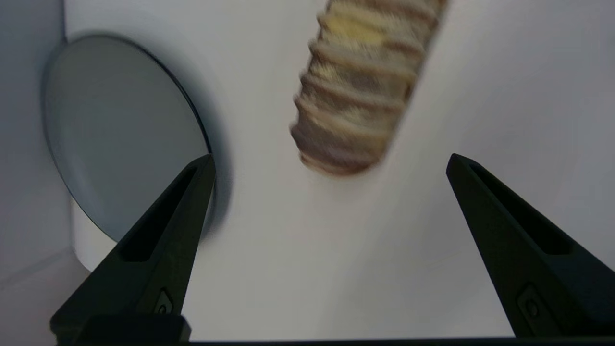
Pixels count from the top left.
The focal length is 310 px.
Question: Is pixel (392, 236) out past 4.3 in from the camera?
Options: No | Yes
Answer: Yes

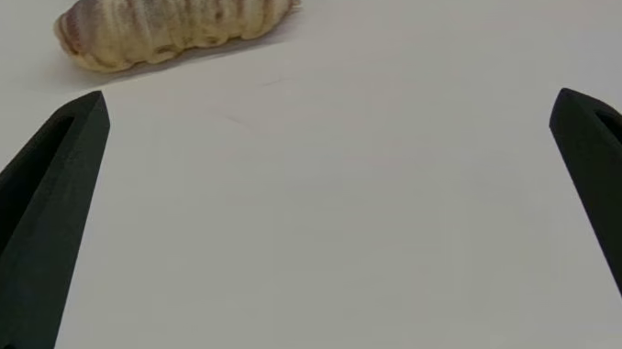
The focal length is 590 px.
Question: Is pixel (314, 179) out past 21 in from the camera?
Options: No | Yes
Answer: No

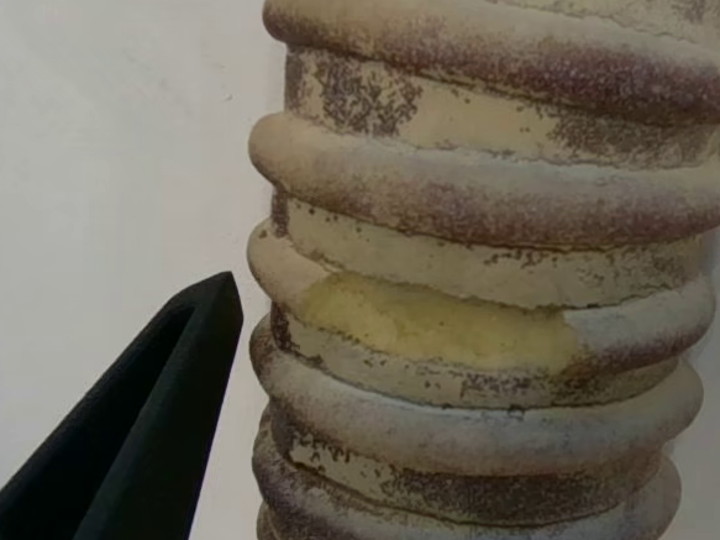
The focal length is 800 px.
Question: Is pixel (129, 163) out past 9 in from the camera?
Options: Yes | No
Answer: No

